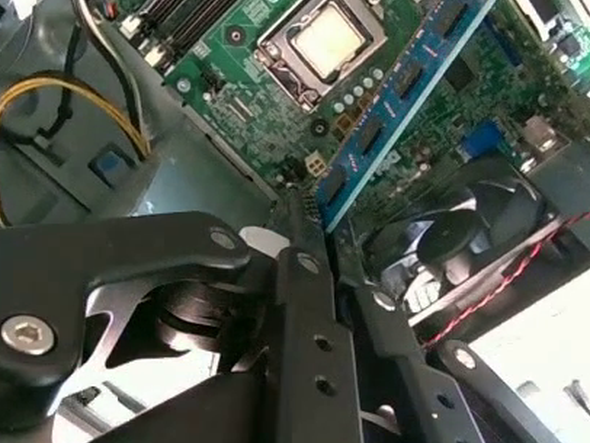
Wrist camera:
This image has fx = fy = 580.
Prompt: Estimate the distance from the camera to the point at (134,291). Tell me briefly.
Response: Close to 9.7 centimeters.

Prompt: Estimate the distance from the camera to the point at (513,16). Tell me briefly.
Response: Close to 28.0 centimeters.

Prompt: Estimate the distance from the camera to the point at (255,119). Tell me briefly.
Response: Close to 36.4 centimeters.

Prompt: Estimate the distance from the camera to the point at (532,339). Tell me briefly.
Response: Close to 24.7 centimeters.

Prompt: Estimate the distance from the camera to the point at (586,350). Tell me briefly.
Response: Close to 46.0 centimeters.

